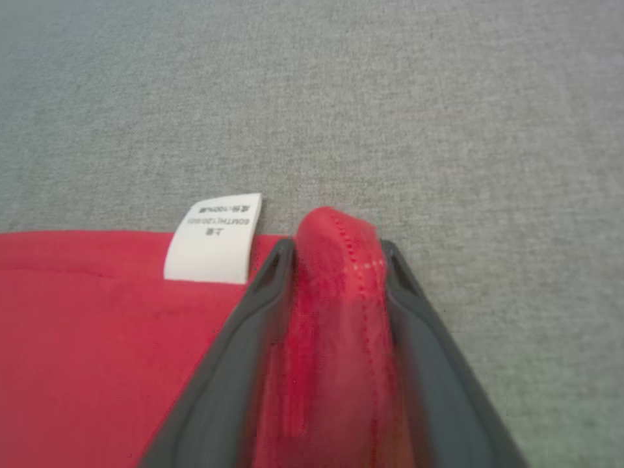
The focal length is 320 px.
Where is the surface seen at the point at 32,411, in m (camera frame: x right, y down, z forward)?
(-0.089, 0.057, 0.104)

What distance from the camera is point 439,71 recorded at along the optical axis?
0.118 m

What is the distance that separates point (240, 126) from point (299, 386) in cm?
9.6

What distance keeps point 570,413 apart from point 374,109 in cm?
11.0

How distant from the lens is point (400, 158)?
0.351 feet

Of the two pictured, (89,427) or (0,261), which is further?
(0,261)

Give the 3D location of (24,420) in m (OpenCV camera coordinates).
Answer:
(-0.091, 0.059, 0.104)

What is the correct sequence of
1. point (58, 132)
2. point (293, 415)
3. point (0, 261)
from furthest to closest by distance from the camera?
1. point (58, 132)
2. point (0, 261)
3. point (293, 415)

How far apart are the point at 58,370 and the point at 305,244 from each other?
0.298 ft

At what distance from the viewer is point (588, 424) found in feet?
0.235

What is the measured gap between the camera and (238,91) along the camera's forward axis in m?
0.136

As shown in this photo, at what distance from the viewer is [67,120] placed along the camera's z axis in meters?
0.154

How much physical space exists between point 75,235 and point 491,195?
14.8 cm

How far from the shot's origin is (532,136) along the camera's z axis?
10.0 cm

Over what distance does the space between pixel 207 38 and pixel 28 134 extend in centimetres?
9.7

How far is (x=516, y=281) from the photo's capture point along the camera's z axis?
86 millimetres

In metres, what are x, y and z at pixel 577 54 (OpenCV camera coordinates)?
(0.101, -0.069, 0.109)

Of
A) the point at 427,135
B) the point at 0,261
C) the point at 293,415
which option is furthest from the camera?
the point at 0,261

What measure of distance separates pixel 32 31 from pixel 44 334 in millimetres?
208

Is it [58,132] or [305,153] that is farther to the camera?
[58,132]

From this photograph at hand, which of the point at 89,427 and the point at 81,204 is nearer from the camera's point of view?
the point at 89,427

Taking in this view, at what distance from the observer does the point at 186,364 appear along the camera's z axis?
0.098 metres

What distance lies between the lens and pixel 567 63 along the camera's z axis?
0.355 ft
